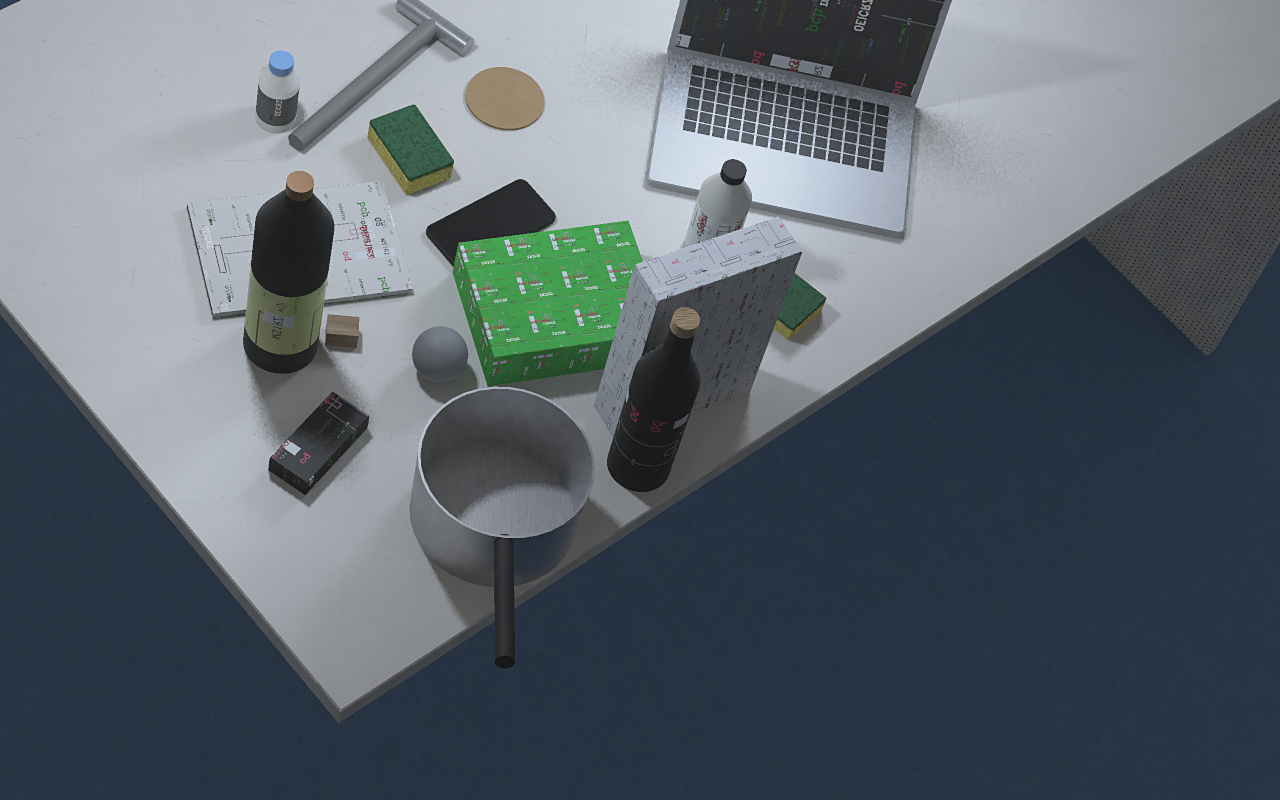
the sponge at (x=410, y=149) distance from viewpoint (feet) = 11.4
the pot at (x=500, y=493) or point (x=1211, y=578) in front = pot at (x=500, y=493)
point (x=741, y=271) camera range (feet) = 10.3
